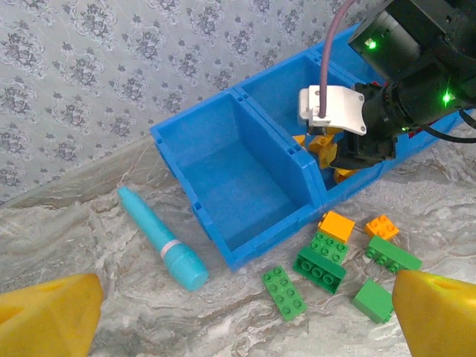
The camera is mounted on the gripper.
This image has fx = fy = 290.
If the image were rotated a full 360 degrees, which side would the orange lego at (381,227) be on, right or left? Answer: right
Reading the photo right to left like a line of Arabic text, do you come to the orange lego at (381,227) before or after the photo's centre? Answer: before
